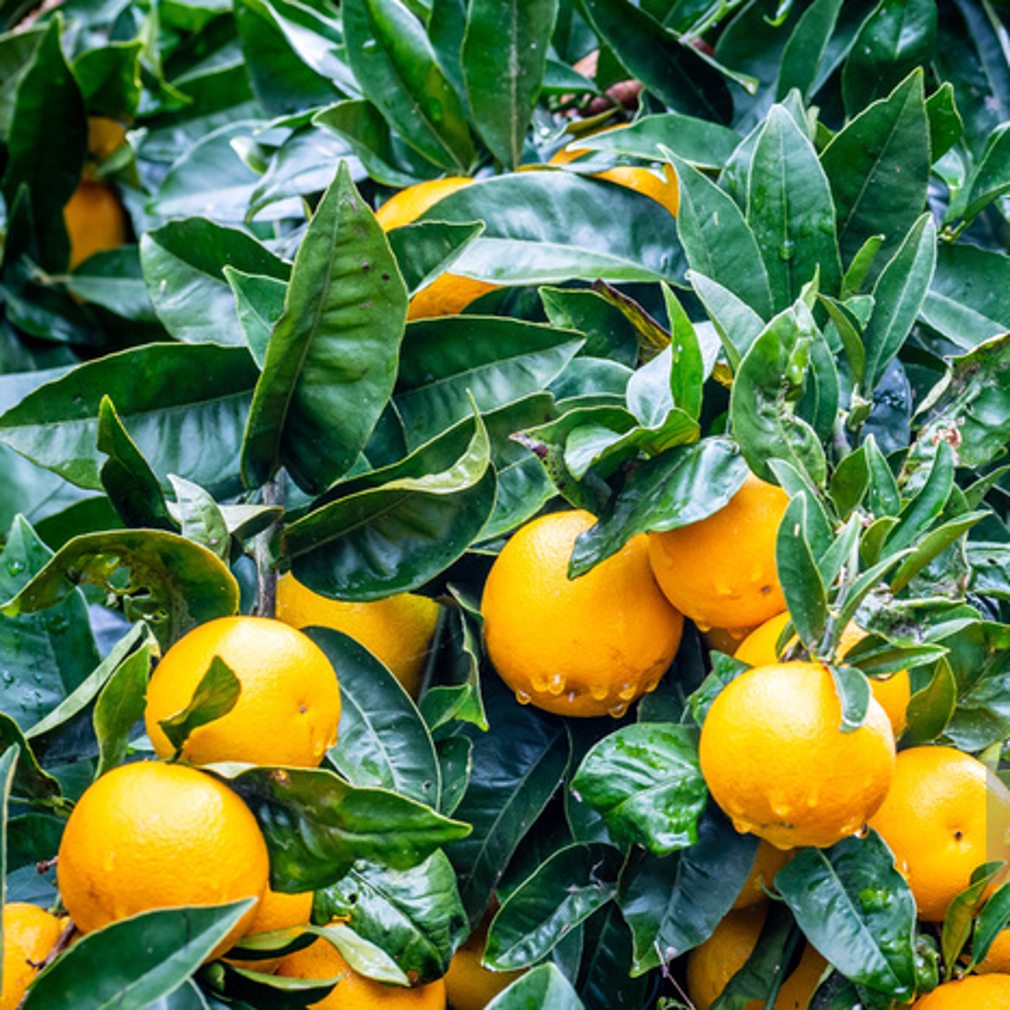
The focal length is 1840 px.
### Depth of point x=287, y=662 from the viewer? [inches] Roughly is fine. Number only.
24

### i need the depth for the green leaf at x=330, y=347
[inches] Roughly is fine. Number only.
25

### How much distance lies between the green leaf at x=330, y=347 and the orange at x=159, y=848, point to point? [inches] Roughly is fine. Number only.
7

### Okay, point x=152, y=373 versus the orange at x=159, y=848: which one's closer to the camera?
orange at x=159, y=848

### For this image, is point x=347, y=499 less than 52 inches away from the camera? Write 1 for yes and 0 for no.
1

